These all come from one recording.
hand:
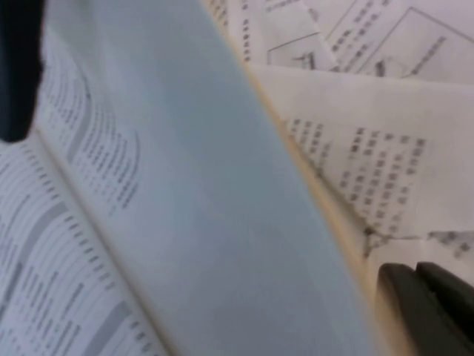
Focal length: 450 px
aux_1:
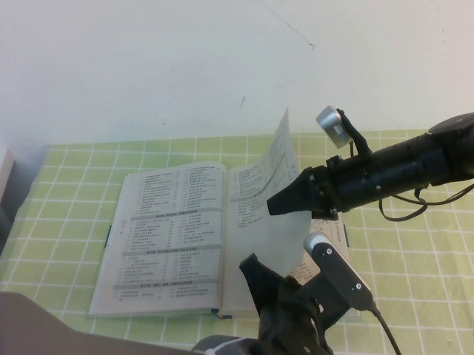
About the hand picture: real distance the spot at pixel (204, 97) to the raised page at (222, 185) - 0.046 m
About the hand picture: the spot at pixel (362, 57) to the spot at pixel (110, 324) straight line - 0.149 m
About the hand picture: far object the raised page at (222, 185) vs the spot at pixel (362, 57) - the raised page at (222, 185)
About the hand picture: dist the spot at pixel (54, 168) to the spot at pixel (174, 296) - 0.106 m
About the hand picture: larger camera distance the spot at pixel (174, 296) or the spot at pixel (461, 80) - the spot at pixel (174, 296)
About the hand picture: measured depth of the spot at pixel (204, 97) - 0.211 m
